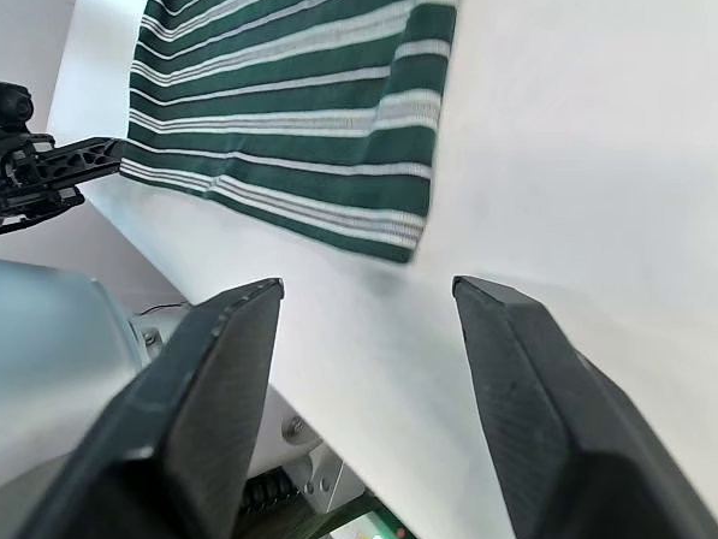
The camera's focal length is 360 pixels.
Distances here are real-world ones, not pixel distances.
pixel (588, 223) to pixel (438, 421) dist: 0.07 metres.
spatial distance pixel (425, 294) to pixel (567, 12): 0.09 metres.
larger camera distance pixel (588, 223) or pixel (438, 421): Pixel (438, 421).
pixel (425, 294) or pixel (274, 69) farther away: Pixel (274, 69).
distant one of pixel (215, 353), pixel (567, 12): Pixel (567, 12).
